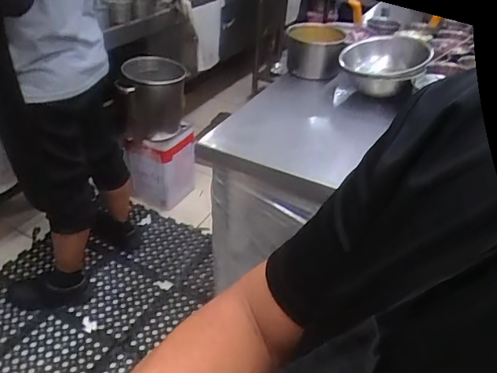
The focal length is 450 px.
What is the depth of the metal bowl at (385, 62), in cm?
128.0
